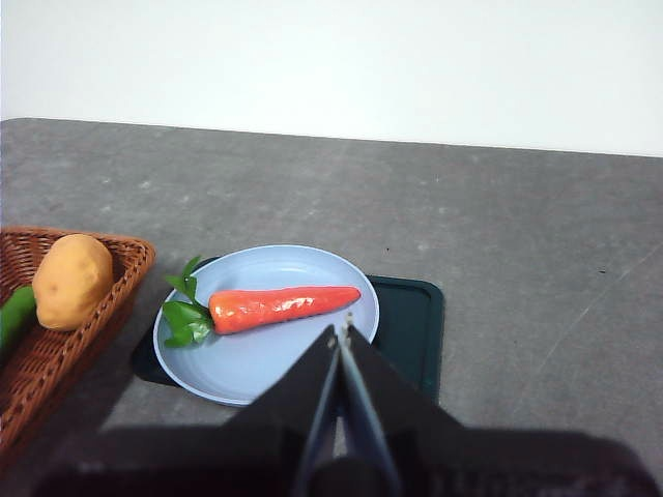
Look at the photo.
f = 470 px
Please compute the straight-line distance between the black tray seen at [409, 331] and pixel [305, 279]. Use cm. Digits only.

12.1

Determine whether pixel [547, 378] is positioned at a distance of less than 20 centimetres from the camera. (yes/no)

no

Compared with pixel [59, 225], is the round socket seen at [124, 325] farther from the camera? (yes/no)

round socket not found

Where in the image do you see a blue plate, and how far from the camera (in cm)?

[267, 364], 40.6 centimetres

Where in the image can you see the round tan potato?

[71, 281]

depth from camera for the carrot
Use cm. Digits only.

42.7

